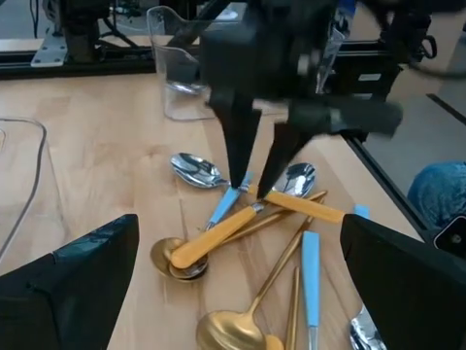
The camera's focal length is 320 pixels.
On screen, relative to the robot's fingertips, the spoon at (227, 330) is lower.
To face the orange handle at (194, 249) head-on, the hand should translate 23 millimetres left and 93 millimetres down.
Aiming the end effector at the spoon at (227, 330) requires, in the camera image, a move down.
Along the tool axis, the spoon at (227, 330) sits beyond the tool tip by 75 millimetres.
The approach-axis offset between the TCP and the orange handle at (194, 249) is 135 millimetres.
